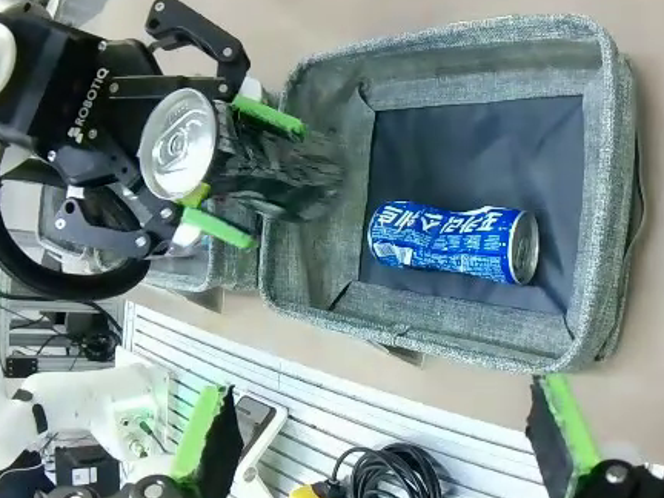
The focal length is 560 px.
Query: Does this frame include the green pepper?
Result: nope
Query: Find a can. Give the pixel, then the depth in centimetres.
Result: column 197, row 146, 24.6 cm
